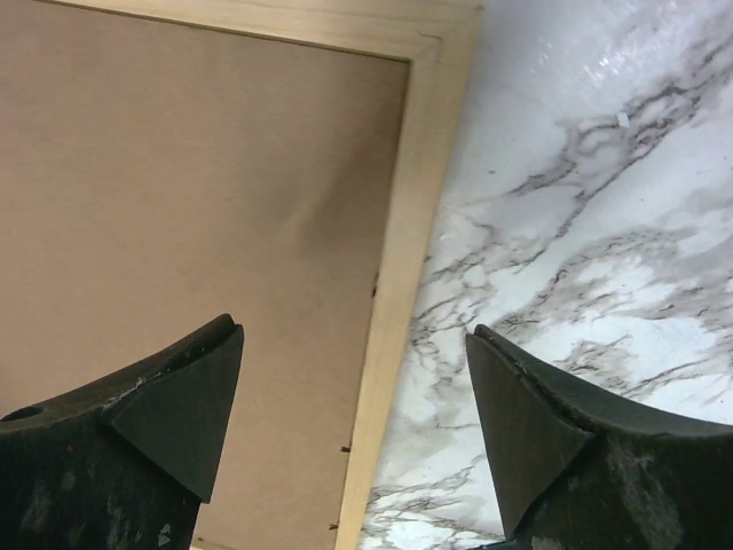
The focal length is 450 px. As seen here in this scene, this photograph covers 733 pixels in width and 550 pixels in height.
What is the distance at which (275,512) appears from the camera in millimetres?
337

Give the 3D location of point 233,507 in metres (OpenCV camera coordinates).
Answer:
(-0.106, 0.177, 0.344)

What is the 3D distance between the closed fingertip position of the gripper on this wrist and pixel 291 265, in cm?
5.8

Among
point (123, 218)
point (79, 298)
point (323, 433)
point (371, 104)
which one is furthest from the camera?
point (323, 433)

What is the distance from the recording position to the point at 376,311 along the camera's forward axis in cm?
20.0

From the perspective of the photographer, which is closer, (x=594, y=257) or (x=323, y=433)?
(x=594, y=257)

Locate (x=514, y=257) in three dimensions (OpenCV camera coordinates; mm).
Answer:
(55, -8, 171)

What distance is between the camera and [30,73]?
0.163 meters

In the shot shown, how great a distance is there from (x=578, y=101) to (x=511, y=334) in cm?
9.7

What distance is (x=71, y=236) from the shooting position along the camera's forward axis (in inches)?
8.11

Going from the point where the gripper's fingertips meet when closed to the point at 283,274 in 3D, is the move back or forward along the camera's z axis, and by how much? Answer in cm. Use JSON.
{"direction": "forward", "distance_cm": 4.8}

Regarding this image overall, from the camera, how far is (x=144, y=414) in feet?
0.303

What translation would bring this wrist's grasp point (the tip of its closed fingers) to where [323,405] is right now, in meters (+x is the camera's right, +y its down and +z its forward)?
(-0.020, 0.050, 0.098)

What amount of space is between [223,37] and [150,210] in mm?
81

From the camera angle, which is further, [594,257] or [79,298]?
[79,298]

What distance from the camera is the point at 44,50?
0.157 metres

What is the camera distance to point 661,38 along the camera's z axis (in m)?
0.122

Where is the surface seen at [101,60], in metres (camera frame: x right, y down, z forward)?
(-0.094, -0.076, 0.155)

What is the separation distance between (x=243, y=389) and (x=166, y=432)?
153 mm

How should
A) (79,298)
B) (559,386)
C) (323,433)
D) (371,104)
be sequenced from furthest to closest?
(323,433)
(79,298)
(371,104)
(559,386)

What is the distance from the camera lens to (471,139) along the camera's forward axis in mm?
148

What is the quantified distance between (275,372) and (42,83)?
6.28 inches

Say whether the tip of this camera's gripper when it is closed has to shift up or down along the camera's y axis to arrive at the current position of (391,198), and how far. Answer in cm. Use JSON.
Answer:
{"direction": "up", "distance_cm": 4.9}

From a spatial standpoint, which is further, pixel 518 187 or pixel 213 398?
pixel 518 187

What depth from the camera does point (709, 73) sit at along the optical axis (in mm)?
124

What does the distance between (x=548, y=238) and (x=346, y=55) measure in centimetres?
9.4

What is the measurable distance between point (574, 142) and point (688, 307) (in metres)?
0.083
